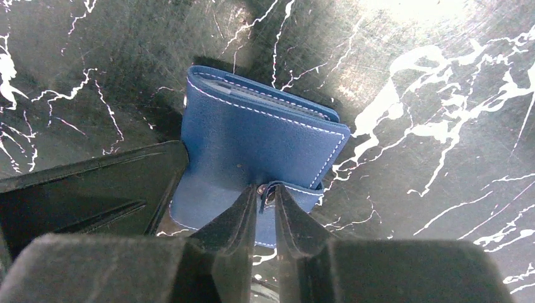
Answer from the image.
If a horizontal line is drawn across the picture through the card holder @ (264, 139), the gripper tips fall below it.
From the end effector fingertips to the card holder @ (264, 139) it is 1.2 inches.
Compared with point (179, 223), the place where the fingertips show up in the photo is higher.
